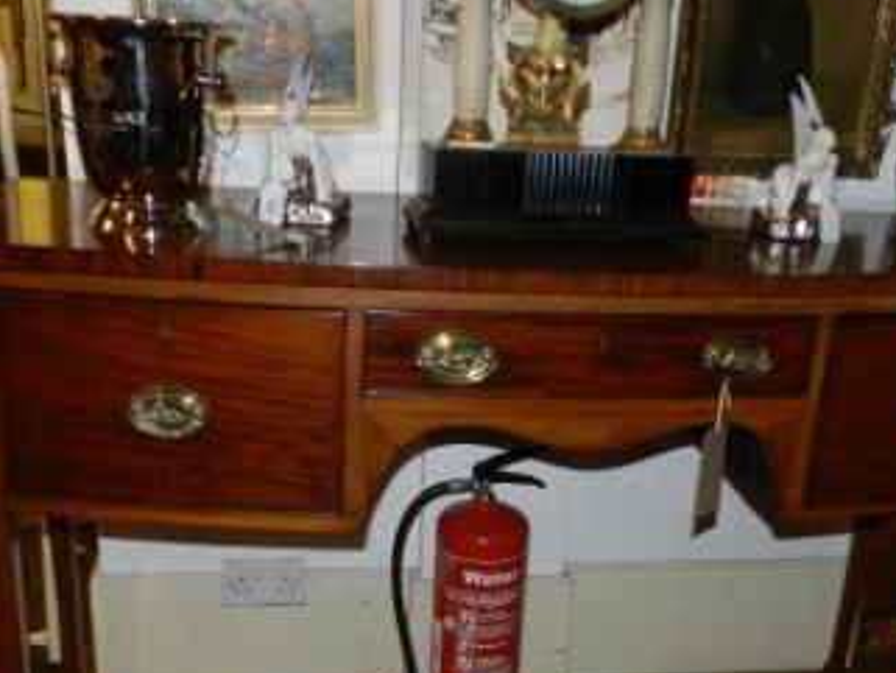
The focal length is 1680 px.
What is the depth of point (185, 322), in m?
2.187
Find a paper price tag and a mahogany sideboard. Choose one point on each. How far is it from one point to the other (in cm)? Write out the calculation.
Paper price tag: pixel (713, 464), depth ≈ 233.4 cm
Mahogany sideboard: pixel (498, 358), depth ≈ 225.6 cm
Offset across the image ≈ 33.1 cm
Depth offset = 233.4 - 225.6 = 7.8 cm
Straight-line distance = √(offset across the image² + depth offset²) = √(33.1² + 7.8²) = 34.0 cm
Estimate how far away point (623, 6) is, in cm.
257.4
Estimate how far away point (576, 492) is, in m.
3.089
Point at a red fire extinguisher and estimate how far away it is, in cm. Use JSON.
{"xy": [470, 612], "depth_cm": 281.0}
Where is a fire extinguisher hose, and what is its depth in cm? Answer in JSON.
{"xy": [411, 515], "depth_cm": 293.3}
